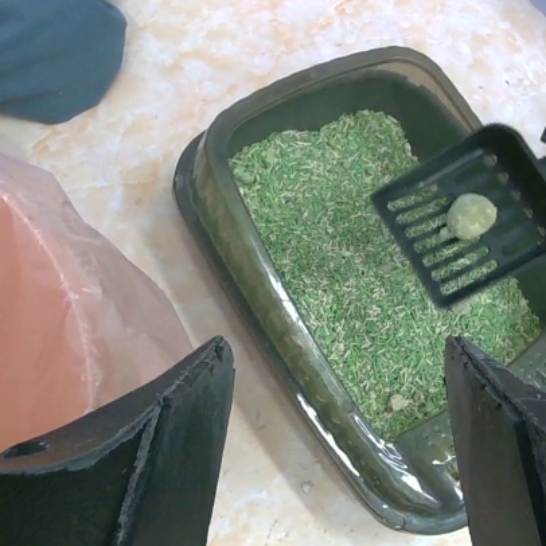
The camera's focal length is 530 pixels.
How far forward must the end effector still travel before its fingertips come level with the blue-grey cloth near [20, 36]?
About 12.9in.
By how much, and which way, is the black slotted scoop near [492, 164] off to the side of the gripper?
4.2in to the right.
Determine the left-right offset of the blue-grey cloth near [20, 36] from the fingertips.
9.9in to the left.
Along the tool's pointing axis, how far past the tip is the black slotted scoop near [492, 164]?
About 8.7in.
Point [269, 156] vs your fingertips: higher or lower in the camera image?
Higher.
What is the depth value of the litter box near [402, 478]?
About 13.0in.
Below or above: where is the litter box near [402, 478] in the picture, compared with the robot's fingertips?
Below.
